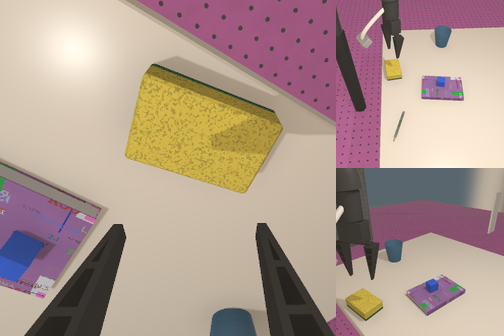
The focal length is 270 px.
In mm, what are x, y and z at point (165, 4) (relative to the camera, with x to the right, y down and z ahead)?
(3, -452, 775)

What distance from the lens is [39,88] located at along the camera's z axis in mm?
223

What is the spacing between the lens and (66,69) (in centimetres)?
21.2

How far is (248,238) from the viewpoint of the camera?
284 mm

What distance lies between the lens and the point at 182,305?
0.371 metres

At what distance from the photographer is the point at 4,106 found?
9.30 inches

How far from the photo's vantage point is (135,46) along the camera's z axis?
0.195 meters

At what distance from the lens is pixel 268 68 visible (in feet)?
2.671

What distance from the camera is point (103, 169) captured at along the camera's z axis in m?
0.257

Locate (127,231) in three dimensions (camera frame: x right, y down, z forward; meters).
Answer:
(-0.041, 0.071, 0.300)

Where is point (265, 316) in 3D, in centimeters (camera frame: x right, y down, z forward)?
(14.7, 22.4, 36.9)

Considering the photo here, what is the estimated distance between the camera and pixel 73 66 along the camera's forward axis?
21.0 cm
